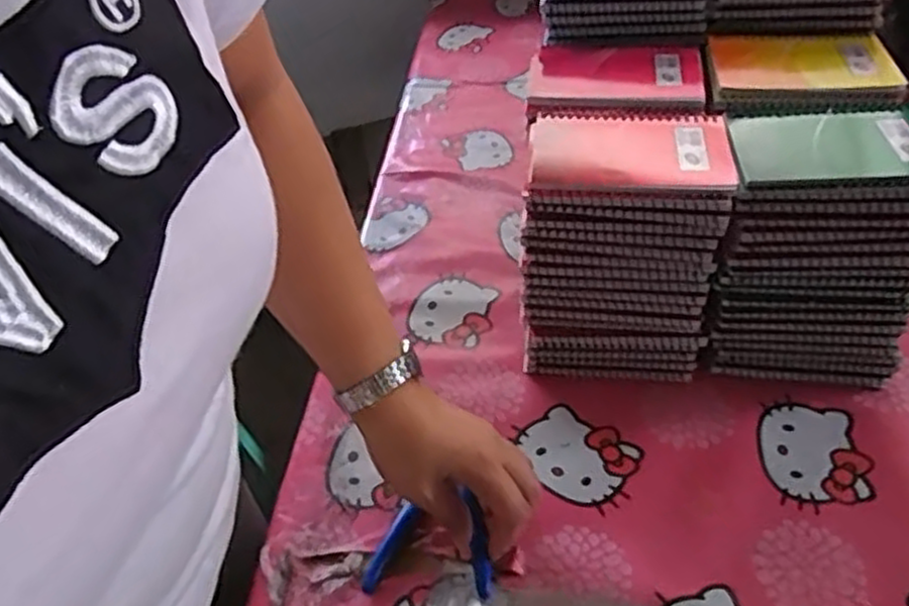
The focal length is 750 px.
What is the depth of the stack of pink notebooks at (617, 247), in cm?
57.0
